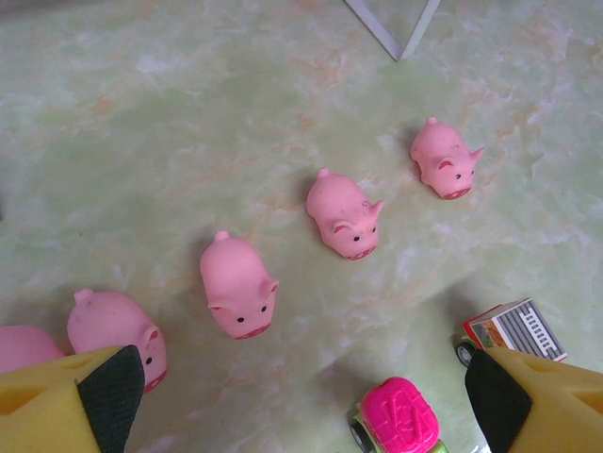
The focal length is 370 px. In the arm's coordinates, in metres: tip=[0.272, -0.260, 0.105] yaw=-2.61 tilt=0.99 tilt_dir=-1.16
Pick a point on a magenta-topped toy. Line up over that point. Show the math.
Magenta-topped toy: at (400, 416)
Spot straight below the gripper: (273, 373)
Error right in the picture ≈ 0.049 m
Error up in the picture ≈ -0.018 m
Picture right, in the arm's axes = (cos(yaw), sin(yaw)) = (cos(-2.61), sin(-2.61)) = (-0.862, -0.507)
Picture up, in the arm's axes = (-sin(yaw), cos(yaw)) = (0.507, -0.862)
Move = error right * picture right + error up * picture up = 0.049 * (-0.862, -0.507) + (-0.018) * (0.507, -0.862) = (-0.051, -0.009) m
New position = tip + move = (0.272, -0.260) + (-0.051, -0.009) = (0.221, -0.269) m
Length of the move = sqrt((-0.051)^2 + (-0.009)^2) = 0.052 m
Lined up already (within 0.02 m)? 0.052 >= 0.02, so no
